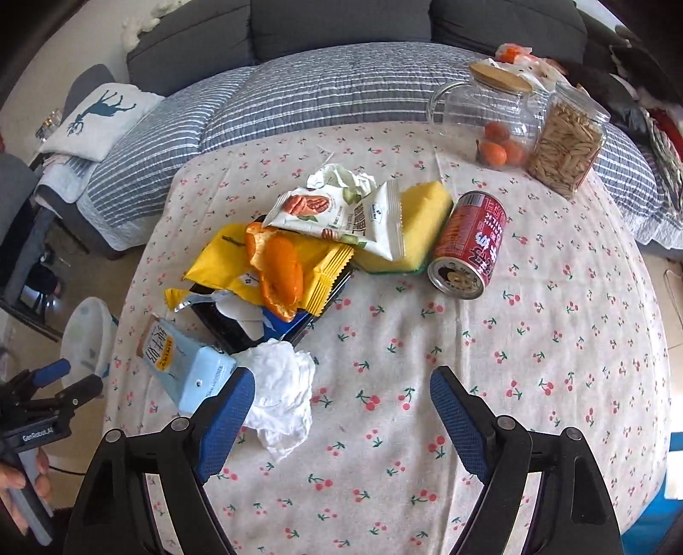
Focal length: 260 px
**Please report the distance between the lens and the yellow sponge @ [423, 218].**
Around 18.9cm.

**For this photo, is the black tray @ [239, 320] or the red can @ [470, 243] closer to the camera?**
The red can.

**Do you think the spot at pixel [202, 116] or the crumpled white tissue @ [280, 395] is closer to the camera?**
The crumpled white tissue @ [280, 395].

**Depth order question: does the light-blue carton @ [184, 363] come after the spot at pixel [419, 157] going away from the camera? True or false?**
False.

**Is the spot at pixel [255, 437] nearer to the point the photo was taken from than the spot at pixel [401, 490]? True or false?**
False.

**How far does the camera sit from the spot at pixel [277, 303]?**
Around 16.4cm.

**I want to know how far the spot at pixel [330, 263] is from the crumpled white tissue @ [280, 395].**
Around 9.6cm.

